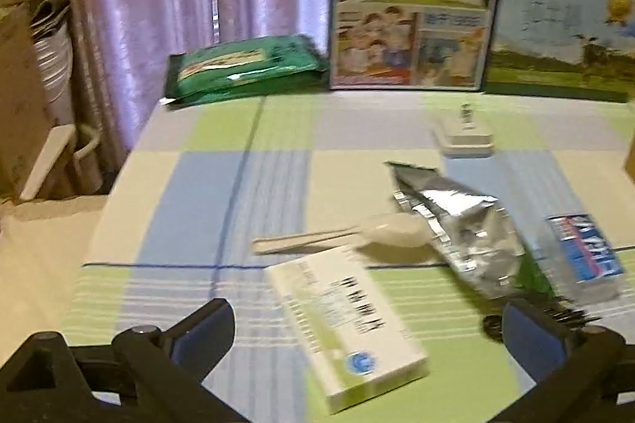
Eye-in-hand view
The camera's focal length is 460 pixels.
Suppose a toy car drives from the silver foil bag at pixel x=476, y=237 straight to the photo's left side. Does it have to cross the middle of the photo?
Yes

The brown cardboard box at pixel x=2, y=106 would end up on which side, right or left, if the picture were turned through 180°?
Right

